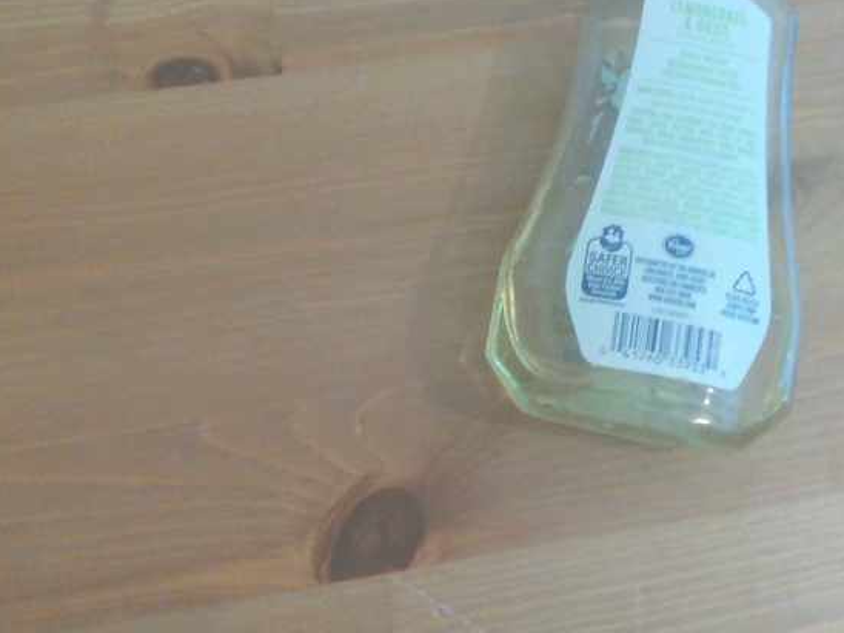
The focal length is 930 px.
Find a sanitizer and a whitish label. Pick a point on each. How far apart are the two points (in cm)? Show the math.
Sanitizer: at (646, 321), depth ≈ 21.7 cm
Whitish label: at (670, 271), depth ≈ 22.1 cm
Gap across the image ≈ 1.3 cm
Depth gap = 22.1 − 21.7 = 0.4 cm
Total distance = √(gap across the image² + depth gap²) = √(1.3² + 0.4²) = 1.4 cm
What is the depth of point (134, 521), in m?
0.237
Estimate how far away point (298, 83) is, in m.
0.266
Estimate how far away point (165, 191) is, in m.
0.257
